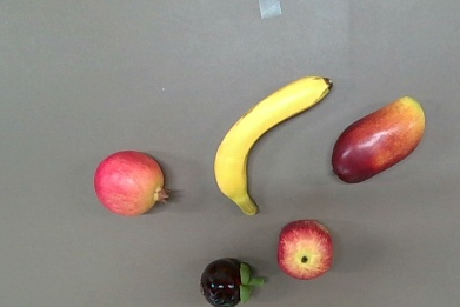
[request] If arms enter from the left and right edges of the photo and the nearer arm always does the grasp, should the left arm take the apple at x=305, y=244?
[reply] no
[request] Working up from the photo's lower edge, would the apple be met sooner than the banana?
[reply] yes
